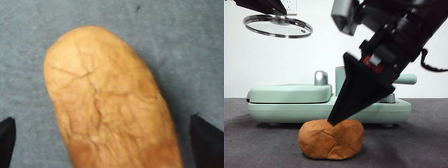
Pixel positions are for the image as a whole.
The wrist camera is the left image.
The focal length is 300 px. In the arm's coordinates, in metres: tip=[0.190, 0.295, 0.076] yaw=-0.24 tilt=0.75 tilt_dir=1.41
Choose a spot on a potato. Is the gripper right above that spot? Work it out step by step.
Potato: pixel (112, 119)
Spot straight below the gripper: (105, 128)
Error right in the picture ≈ 0.003 m
Error up in the picture ≈ 0.004 m
Picture right, in the arm's axes = (cos(yaw), sin(yaw)) = (cos(-0.24), sin(-0.24)) = (0.971, -0.238)
Picture up, in the arm's axes = (-sin(yaw), cos(yaw)) = (0.238, 0.971)
Move = error right × picture right + error up × picture up = 0.003 × (0.971, -0.238) + 0.004 × (0.238, 0.971) = (0.004, 0.003) m
Goal = tip + move = (0.190, 0.295) + (0.004, 0.003) = (0.194, 0.298) m
Distance to move = √(0.004² + 0.003²) = 0.005 m
Lined up (within 0.02 m)? 0.005 < 0.02, so yes
